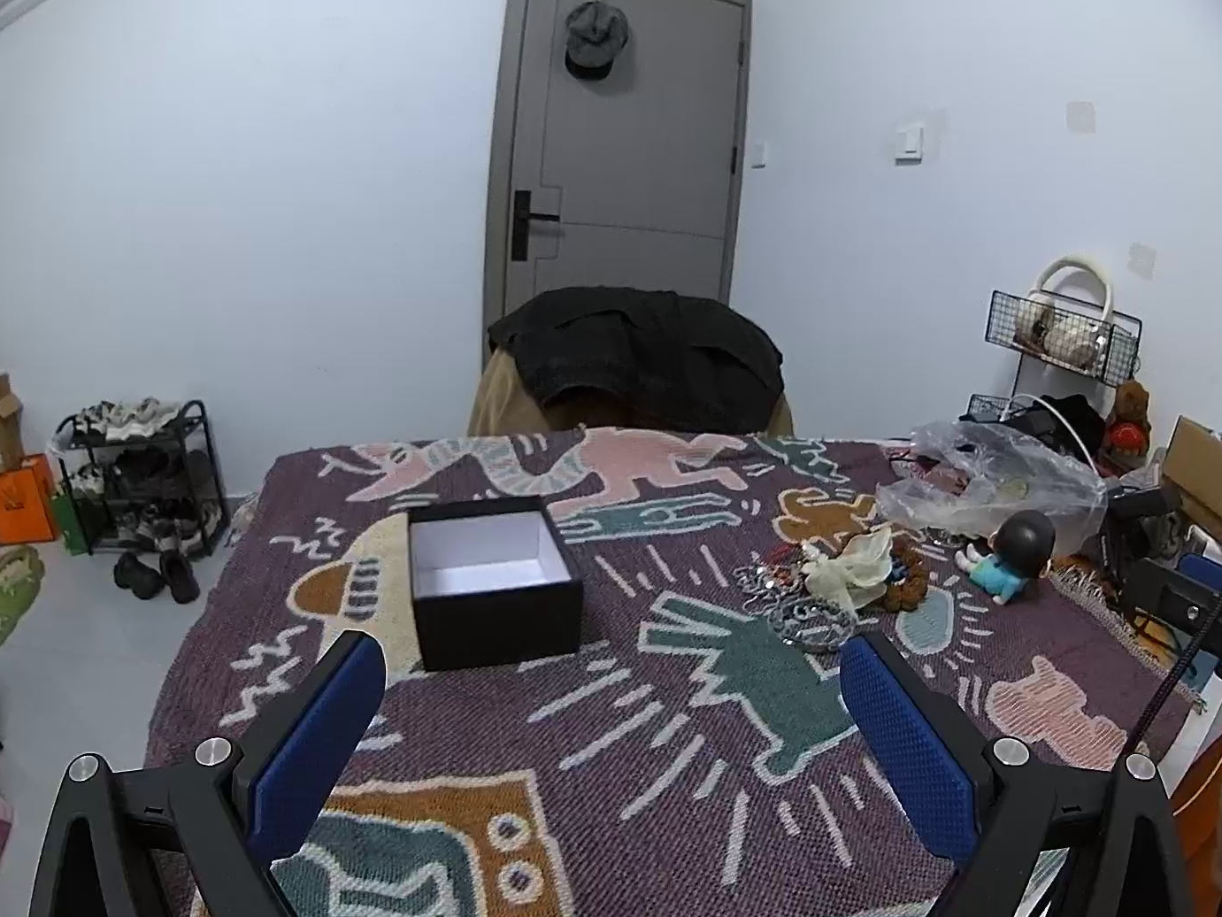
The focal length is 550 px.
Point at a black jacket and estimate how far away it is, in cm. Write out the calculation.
Location: (641, 365)
Edge pixels: (489, 329), (782, 380)
Apparent size = √((782 - 489)² + (380 - 329)²) = 297 px
Real size ≈ 49.4 cm
Depth = focal length · real size / apparent size = 550 · 49.4 / 297 = 91.5 cm
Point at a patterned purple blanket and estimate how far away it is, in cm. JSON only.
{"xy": [649, 745], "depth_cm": 27.9}
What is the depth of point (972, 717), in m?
0.286
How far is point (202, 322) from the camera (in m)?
1.397
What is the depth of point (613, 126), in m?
1.546
